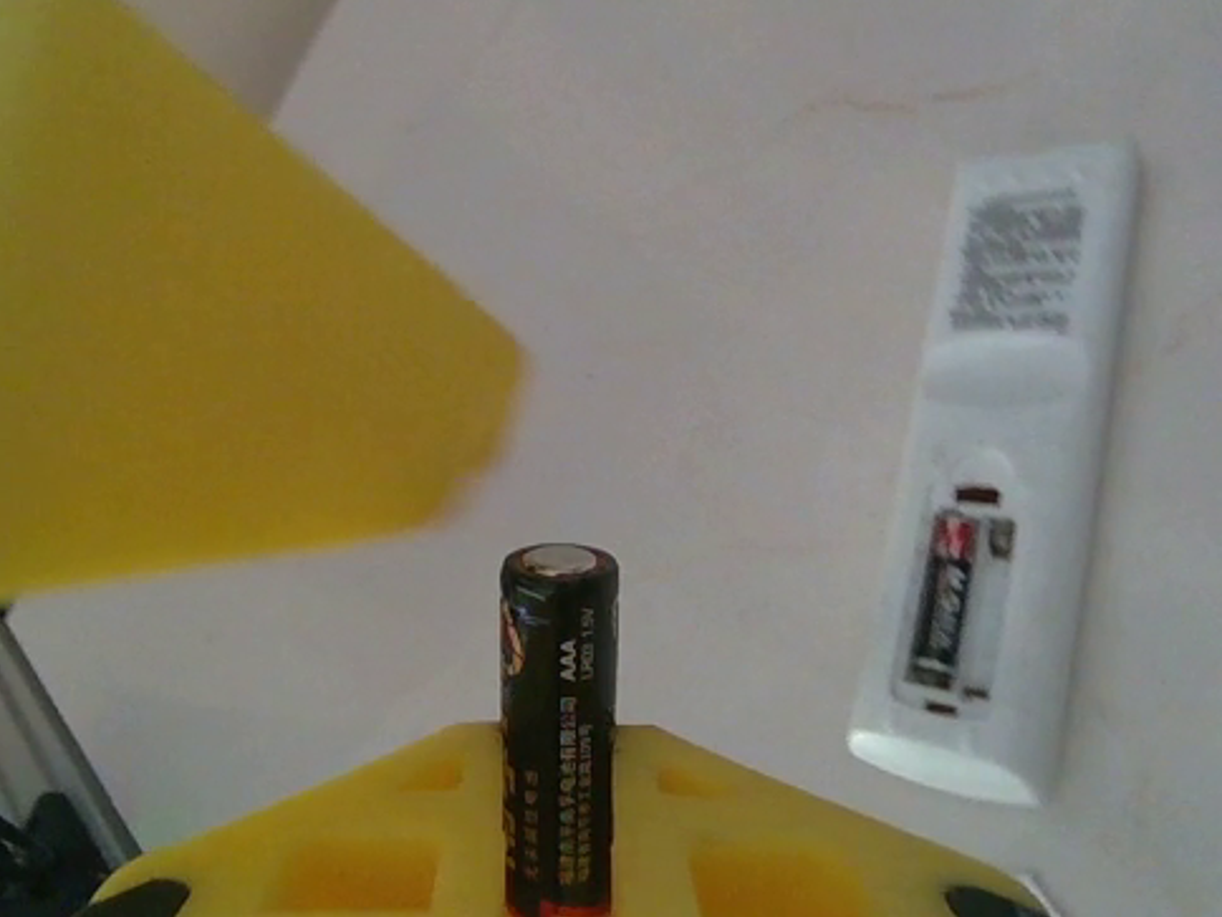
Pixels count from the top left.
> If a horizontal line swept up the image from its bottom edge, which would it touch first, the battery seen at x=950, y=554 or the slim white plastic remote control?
the slim white plastic remote control
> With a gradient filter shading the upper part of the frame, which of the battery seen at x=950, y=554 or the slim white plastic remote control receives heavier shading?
the battery
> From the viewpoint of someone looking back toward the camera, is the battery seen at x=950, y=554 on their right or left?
left
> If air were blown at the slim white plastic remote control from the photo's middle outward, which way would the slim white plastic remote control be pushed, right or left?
right
